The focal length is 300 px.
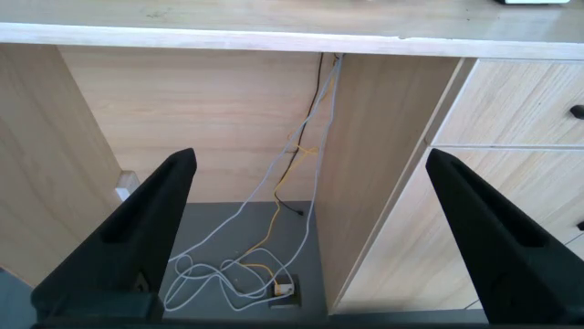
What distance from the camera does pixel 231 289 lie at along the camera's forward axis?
1.061 meters

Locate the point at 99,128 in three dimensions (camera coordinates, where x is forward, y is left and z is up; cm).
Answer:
(95.3, 61.0, 13.3)

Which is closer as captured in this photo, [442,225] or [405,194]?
[405,194]

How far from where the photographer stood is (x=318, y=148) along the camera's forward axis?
1061mm

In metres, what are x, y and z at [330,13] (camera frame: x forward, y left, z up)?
(0.317, -0.040, 0.165)

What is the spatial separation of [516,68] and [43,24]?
18.22 inches

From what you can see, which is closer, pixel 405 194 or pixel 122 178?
pixel 405 194

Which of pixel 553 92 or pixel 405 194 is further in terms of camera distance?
pixel 405 194

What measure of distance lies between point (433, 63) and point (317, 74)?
0.507 meters

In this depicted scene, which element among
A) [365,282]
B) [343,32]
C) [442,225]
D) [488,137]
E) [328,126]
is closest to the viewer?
[343,32]

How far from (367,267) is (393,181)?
0.272 meters

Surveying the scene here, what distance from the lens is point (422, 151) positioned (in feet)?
1.380

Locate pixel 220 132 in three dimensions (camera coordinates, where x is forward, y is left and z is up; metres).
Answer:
(1.007, 0.239, 0.124)

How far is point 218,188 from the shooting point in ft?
3.980

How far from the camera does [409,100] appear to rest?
454mm

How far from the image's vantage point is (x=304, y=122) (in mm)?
964

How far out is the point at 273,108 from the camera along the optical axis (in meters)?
0.941

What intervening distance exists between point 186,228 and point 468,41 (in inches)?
44.87

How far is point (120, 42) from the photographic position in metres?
0.280

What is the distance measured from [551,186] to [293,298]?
812mm

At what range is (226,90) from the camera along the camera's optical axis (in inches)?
34.99

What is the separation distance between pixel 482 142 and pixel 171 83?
0.784 m

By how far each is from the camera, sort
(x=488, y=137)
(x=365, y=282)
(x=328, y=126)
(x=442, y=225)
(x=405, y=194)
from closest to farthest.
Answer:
(x=488, y=137), (x=405, y=194), (x=442, y=225), (x=365, y=282), (x=328, y=126)
